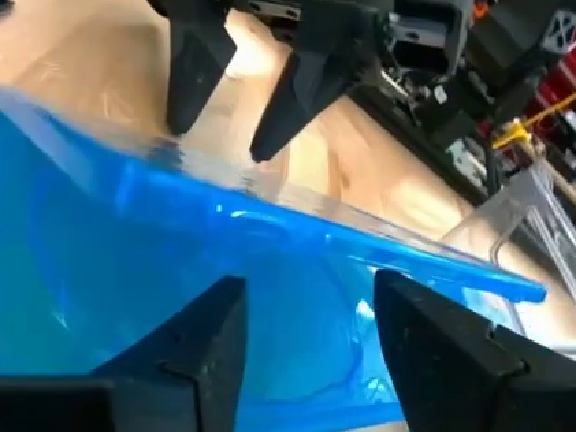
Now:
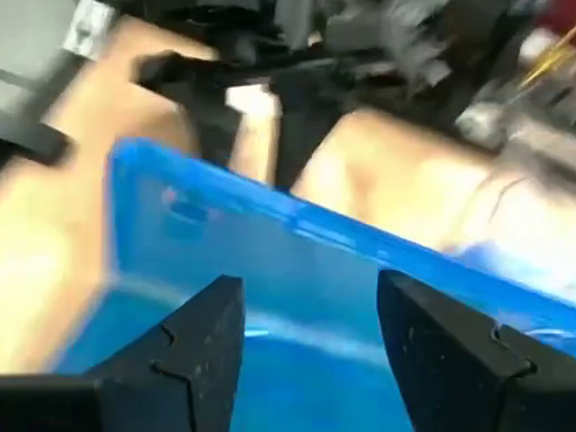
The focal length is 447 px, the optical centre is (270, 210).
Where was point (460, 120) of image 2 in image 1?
[453, 148]
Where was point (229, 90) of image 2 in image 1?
[229, 13]
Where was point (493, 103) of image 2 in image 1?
[479, 144]
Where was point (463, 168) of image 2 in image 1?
[439, 200]
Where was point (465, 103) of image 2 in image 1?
[461, 133]
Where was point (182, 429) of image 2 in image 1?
on the gripper
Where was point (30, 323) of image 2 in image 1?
out of view
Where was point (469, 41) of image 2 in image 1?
[482, 68]
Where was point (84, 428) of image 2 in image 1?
on the gripper
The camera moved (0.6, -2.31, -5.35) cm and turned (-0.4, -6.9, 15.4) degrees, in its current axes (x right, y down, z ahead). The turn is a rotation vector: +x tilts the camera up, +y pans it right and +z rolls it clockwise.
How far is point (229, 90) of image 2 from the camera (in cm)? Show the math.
Same point in image 1: (229, 13)
Lens distortion: small
Corrected for the turn = (229, 13) rotated by (0.4, 6.9, -15.4) degrees = (231, 22)
Shift in y = 22 − 90 = -68 px
Pixels from centre = 22 − 210 = -188 px
Depth = (focal length × move down − pixels from centre × move ahead) / shift = (447 × (-2.31) − (-188) × (-5.35)) / (-68) = (-1032.57 − 1005.8) / (-68) = -2038.37 / (-68) = 30.0 cm
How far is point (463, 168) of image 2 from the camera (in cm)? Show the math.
Same point in image 1: (439, 200)
Lens distortion: small
Corrected for the turn = (439, 200) rotated by (0.4, 6.9, -15.4) degrees = (493, 142)
Shift in x = 493 − 463 = 30 px
Pixels from centre = 493 − 270 = 223 px
Depth = (focal length × move right − pixels from centre × move ahead) / shift = (447 × 0.6 − 223 × (-5.35)) / 30 = (268.2 − (-1193.05)) / 30 = 1461.25 / 30 = 48.7 cm
